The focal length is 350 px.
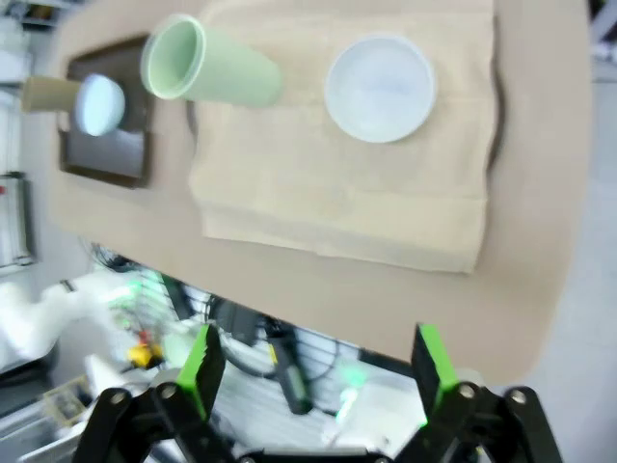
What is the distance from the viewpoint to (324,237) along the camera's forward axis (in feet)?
1.45

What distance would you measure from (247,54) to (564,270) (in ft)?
1.40

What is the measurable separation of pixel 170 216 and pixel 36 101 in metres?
0.40

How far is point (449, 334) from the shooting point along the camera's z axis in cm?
39.6

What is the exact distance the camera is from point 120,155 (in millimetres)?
605

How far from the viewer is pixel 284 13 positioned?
393mm

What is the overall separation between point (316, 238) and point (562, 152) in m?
0.32

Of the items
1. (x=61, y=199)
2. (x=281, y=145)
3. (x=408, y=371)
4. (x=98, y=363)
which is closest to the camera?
(x=281, y=145)

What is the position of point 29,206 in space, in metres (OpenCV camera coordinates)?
(-3.049, -0.341, 2.872)

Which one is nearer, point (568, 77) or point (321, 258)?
point (568, 77)

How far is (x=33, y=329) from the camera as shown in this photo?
0.61 m

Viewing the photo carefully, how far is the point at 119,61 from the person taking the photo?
563mm

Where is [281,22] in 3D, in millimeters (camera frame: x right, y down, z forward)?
(-43, -285, 401)

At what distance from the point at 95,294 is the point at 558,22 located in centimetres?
108.8

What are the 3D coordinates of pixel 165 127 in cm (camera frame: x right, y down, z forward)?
(-25.1, -18.8, 53.8)

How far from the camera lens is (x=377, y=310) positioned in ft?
1.42

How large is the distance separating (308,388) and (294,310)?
293mm

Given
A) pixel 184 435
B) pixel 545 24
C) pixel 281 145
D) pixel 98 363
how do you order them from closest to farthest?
pixel 184 435 → pixel 545 24 → pixel 281 145 → pixel 98 363

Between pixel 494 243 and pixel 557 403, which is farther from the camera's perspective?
pixel 557 403

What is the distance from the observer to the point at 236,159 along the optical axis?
472 millimetres

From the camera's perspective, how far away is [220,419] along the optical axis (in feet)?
2.81

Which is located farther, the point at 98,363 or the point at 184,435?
the point at 98,363

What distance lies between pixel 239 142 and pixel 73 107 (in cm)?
47.9
